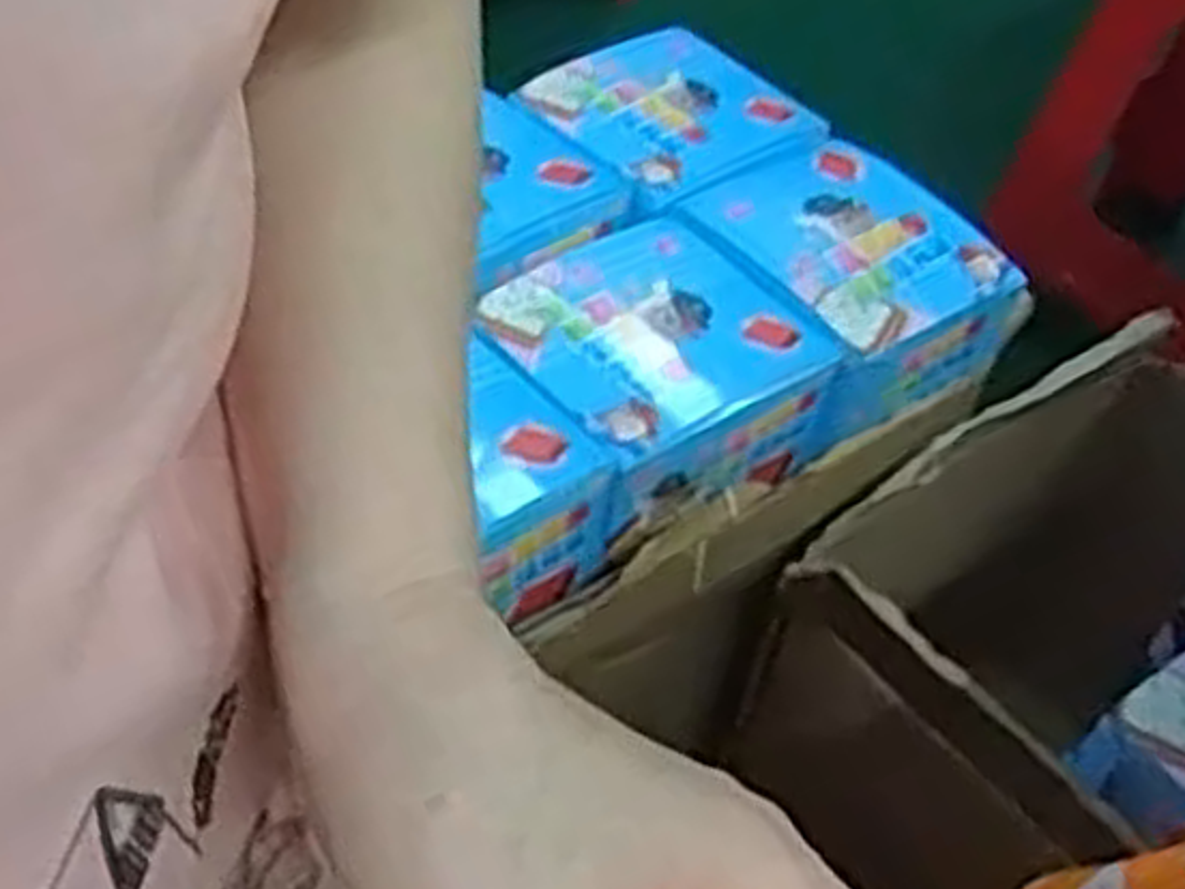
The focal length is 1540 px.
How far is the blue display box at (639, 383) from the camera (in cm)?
87.1
